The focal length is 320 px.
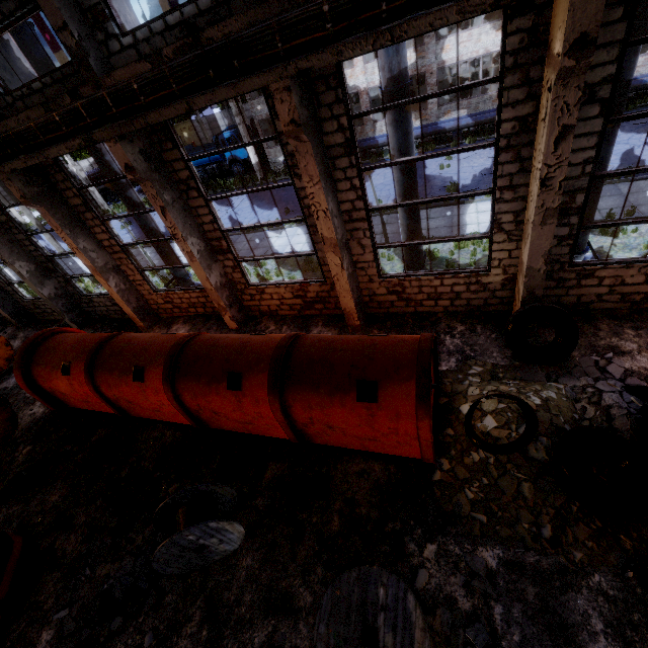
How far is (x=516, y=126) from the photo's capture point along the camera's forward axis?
6.08m

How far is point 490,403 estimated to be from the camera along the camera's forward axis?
21.5ft

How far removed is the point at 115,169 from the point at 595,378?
48.0ft

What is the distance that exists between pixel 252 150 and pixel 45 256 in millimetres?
18411

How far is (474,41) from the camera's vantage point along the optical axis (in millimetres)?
19391

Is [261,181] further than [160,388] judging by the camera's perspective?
Yes

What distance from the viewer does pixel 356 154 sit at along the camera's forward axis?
7227 millimetres

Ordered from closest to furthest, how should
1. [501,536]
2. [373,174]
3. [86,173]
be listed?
[501,536] < [373,174] < [86,173]

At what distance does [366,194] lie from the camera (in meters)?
7.80

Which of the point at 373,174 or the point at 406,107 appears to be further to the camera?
the point at 373,174

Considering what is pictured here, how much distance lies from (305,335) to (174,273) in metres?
8.44

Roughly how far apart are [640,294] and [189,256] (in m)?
11.7

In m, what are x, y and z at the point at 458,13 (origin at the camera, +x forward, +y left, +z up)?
(4.61, -1.91, 4.41)

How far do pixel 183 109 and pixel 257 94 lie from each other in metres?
24.0

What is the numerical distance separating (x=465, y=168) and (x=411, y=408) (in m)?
17.1

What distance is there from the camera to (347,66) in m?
30.2

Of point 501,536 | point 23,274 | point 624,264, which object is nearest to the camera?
point 501,536

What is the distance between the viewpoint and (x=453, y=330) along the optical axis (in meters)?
8.95

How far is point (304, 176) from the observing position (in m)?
7.06

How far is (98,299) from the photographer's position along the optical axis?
14289 millimetres

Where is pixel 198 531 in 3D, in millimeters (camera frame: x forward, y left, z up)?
(5605, 2163, -3582)

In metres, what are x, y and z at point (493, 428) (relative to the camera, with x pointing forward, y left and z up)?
(6.19, -3.24, -2.00)

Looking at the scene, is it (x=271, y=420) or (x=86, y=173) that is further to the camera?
(x=86, y=173)
